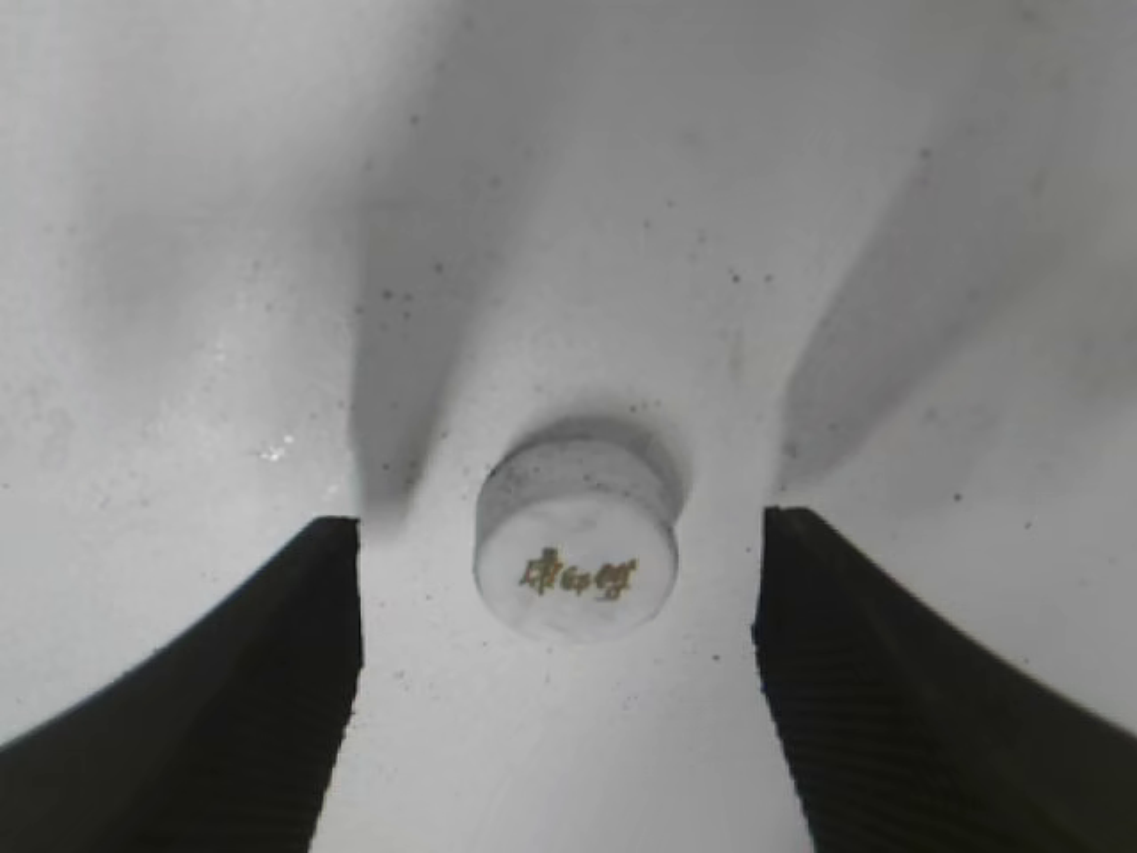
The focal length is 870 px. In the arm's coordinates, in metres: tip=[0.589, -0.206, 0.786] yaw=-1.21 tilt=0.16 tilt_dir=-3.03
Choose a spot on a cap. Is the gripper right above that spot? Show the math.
Cap: at (576, 542)
Going straight down, the gripper lands at: (564, 577)
Error right in the picture: about 0.001 m
Error up in the picture: about 0.008 m
Picture right, in the arm's axes = (cos(yaw), sin(yaw)) = (cos(-1.21), sin(-1.21)) = (0.353, -0.936)
Picture up, in the arm's axes = (-sin(yaw), cos(yaw)) = (0.936, 0.353)
Move = error right * picture right + error up * picture up = 0.001 * (0.353, -0.936) + 0.008 * (0.936, 0.353) = (0.008, 0.002) m
Target = tip + move = (0.589, -0.206) + (0.008, 0.002) = (0.597, -0.204) m
Distance to move = sqrt(0.008^2 + 0.002^2) = 0.008 m
Lined up (within 0.02 m)? 0.008 < 0.02, so yes
